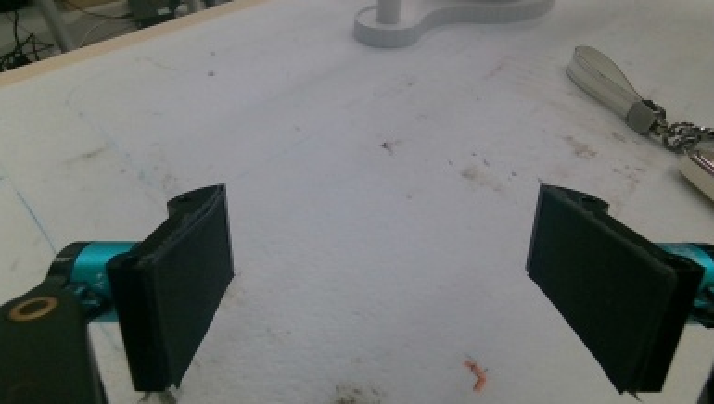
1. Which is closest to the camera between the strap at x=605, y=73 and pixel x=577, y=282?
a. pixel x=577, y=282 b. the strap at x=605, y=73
a
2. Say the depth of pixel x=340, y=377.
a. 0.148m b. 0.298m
a
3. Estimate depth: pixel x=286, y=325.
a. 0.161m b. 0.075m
a
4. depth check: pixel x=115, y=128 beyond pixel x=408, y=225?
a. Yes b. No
a
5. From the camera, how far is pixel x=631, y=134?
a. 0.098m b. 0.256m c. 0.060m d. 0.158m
b
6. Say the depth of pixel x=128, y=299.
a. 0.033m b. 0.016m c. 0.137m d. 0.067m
d
